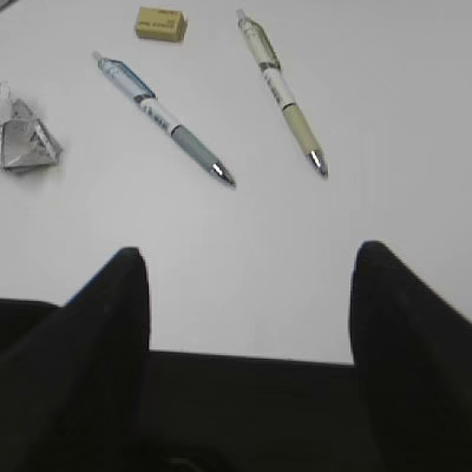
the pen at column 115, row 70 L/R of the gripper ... left
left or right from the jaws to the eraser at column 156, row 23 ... left
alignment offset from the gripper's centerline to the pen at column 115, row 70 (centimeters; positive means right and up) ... (-9.0, -3.1)
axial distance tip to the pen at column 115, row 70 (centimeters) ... 30.2
